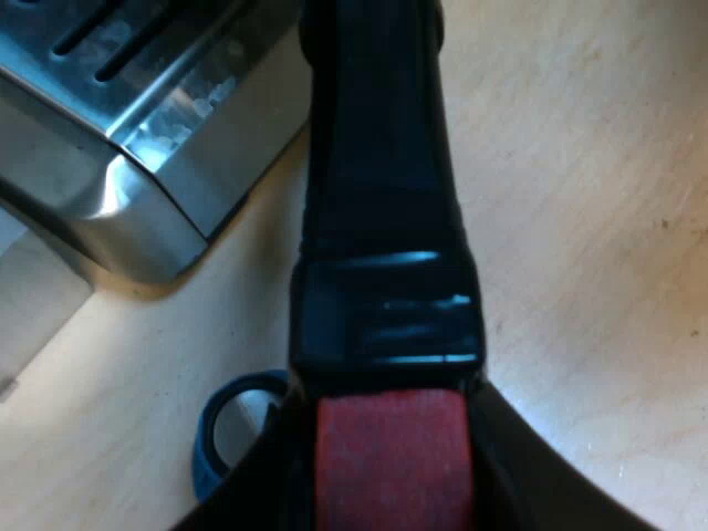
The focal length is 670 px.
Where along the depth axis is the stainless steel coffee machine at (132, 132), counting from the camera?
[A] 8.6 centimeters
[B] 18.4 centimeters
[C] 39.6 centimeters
B
